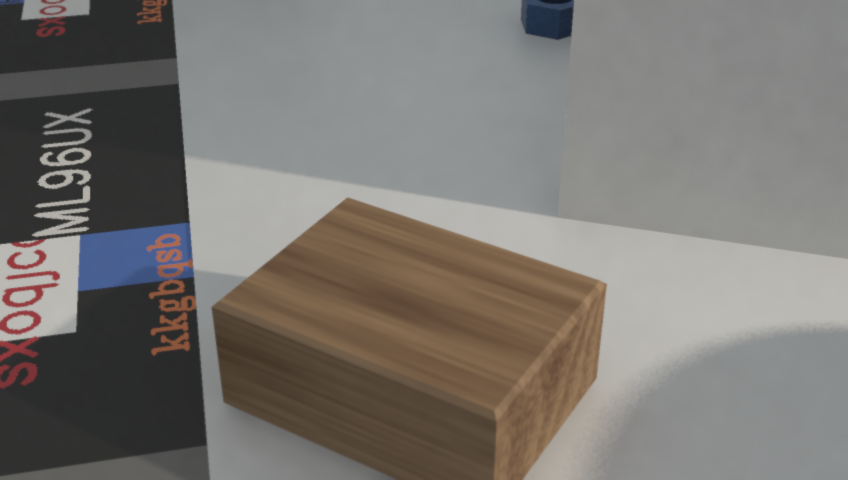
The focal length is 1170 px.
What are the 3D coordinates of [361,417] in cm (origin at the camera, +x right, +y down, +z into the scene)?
(-1.1, 3.1, 20.8)

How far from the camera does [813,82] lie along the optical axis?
9.85 inches

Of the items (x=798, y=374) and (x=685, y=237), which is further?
(x=685, y=237)

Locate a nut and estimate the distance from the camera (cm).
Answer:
(547,18), 36.8 cm

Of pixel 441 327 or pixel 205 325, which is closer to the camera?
pixel 441 327

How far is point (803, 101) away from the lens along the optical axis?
0.253 metres

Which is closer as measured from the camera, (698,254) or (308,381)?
(308,381)

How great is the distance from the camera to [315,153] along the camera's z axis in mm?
311

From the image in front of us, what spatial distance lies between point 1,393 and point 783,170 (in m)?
0.174

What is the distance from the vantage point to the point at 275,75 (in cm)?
35.0

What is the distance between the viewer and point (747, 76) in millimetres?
253

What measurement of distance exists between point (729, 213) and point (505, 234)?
52 mm

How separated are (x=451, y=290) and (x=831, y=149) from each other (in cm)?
9.8

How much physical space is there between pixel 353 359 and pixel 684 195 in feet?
0.349

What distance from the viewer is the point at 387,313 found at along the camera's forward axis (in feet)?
0.695

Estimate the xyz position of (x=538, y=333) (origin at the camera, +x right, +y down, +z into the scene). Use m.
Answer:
(0.020, 0.017, 0.207)

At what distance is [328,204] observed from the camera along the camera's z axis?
290mm

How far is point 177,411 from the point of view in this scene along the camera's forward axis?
229 millimetres
